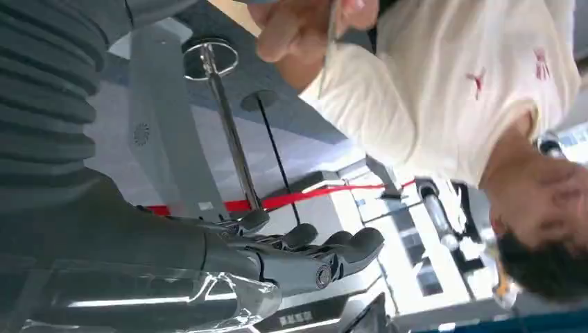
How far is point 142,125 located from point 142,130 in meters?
0.02

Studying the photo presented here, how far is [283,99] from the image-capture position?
2.44 meters

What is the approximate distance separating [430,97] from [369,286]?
4685mm

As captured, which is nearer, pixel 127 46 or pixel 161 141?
pixel 161 141

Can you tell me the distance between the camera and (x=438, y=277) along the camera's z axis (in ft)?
14.94

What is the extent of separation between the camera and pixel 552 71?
66.2 centimetres

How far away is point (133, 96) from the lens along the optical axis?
1.24 m

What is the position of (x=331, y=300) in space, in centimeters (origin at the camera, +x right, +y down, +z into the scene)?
(58.4, 206.6, 469.8)

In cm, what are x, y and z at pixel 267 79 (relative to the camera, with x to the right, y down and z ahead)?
(-18.5, -62.0, 208.6)

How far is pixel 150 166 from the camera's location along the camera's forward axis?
1.12 meters

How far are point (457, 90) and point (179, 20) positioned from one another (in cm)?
125.3

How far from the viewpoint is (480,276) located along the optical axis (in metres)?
4.47

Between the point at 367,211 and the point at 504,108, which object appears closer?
the point at 504,108

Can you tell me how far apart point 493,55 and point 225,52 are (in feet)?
4.48

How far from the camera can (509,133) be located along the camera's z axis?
599 millimetres

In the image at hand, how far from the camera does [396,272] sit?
4687 millimetres

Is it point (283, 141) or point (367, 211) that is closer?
point (283, 141)

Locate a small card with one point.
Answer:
(331,32)
